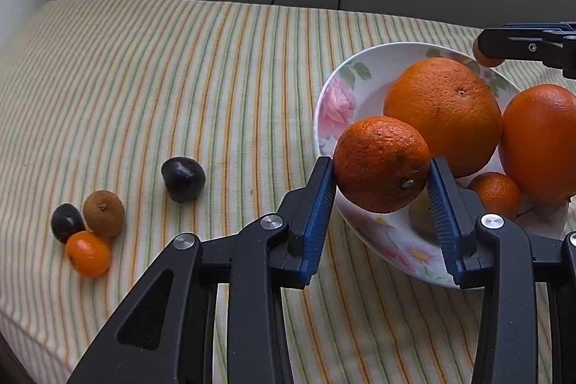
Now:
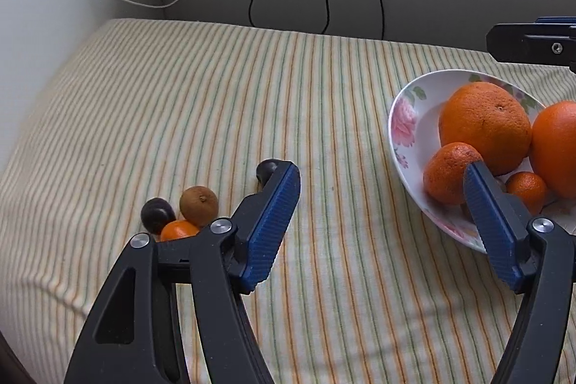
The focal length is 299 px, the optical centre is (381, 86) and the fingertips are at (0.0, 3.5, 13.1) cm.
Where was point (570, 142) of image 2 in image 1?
[553, 135]
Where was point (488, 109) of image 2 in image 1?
[445, 94]
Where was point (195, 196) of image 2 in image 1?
[96, 203]
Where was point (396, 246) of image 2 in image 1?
[327, 267]
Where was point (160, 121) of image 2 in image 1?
[76, 112]
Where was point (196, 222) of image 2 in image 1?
[99, 234]
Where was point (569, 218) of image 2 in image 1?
[548, 227]
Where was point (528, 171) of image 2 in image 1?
[497, 172]
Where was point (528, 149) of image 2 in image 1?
[498, 144]
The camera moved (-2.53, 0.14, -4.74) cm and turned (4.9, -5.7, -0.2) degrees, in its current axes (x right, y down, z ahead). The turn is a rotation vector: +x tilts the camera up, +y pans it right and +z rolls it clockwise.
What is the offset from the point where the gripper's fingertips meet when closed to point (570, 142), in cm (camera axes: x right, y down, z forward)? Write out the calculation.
Same point in image 1: (553, 135)
Lens distortion: too large to triangulate
Estimated depth ≈ 17.9 cm
Right of the camera ≈ 13.4 cm
Down from the camera ≈ 4.0 cm
Offset = (right, down, depth) - fingertips = (13.4, 4.0, 17.9) - (0.0, 3.5, 13.1) = (13.4, 0.5, 4.8) cm
Between the fingers? no
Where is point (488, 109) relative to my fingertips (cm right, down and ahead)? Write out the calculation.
Same point in image 1: (445, 94)
Lens distortion: too large to triangulate
Estimated depth ≈ 19.8 cm
Right of the camera ≈ 7.4 cm
Down from the camera ≈ 1.6 cm
Offset = (right, down, depth) - fingertips = (7.4, 1.6, 19.8) - (0.0, 3.5, 13.1) = (7.4, -1.9, 6.7) cm
Between the fingers? no
